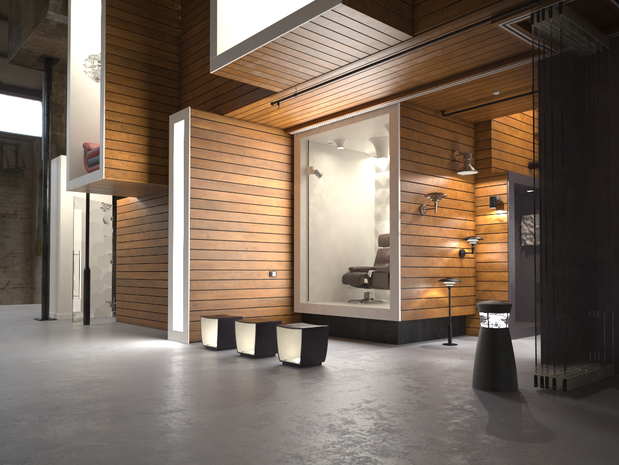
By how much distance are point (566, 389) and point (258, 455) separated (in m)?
2.56

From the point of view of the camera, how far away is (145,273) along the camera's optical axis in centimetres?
903

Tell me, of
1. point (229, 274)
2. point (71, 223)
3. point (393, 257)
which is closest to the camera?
point (393, 257)

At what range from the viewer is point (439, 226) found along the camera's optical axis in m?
7.15

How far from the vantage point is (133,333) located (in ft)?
26.3

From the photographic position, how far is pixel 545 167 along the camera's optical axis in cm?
418

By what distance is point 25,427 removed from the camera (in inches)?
126

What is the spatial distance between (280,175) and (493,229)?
3.16 metres

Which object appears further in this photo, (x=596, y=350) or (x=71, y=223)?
(x=71, y=223)

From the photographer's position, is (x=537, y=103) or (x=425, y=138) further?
(x=425, y=138)

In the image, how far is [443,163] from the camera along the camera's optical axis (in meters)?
7.23

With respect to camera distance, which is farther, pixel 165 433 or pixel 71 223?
pixel 71 223

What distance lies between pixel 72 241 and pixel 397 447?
9.39 m

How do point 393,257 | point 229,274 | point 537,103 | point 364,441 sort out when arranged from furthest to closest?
point 229,274, point 393,257, point 537,103, point 364,441

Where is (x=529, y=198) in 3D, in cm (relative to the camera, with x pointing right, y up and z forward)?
(348, 95, 845)

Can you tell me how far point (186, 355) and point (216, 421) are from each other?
8.96 feet

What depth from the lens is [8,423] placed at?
3.28 metres

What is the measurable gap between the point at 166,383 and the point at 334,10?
3.37 meters

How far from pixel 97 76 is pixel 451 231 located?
18.8 feet

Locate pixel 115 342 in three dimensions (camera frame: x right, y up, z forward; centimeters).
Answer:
(-254, -109, 700)

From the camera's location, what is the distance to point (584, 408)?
3.63m

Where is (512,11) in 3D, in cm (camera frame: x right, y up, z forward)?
(161, 196, 425)

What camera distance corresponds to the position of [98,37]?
8863 mm
